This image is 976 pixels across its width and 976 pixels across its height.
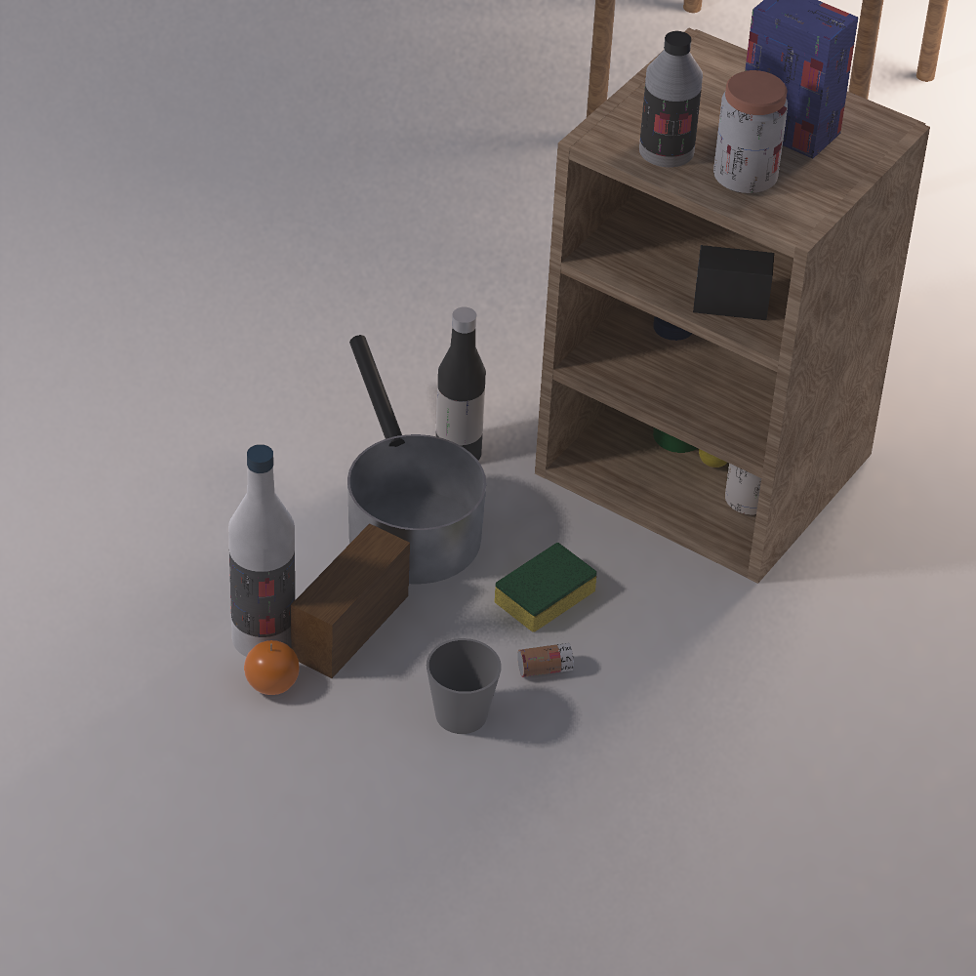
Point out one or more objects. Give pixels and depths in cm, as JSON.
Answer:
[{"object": "pot", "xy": [416, 489], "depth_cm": 363.9}]

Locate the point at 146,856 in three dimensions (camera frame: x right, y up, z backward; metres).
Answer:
(-0.379, -0.410, -3.203)

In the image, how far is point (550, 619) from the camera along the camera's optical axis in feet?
11.431

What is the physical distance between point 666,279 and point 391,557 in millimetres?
464

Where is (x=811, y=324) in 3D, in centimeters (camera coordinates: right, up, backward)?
(37.1, 18.8, -330.4)

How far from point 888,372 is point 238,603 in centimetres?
99.7

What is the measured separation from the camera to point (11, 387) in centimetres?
375.5

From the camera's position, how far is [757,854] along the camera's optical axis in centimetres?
324.0

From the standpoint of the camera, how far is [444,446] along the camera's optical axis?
3.581m

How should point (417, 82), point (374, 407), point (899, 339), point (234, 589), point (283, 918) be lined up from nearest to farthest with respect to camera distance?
1. point (283, 918)
2. point (234, 589)
3. point (374, 407)
4. point (899, 339)
5. point (417, 82)

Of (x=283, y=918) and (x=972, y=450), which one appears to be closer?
(x=283, y=918)

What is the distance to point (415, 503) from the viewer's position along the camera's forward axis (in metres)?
3.623

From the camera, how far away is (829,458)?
358.0cm

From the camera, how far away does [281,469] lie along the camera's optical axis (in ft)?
12.018

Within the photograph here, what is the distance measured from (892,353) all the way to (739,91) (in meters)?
0.779

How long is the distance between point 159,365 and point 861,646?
1.004 m

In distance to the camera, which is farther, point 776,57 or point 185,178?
point 185,178

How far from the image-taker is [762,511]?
347.1cm
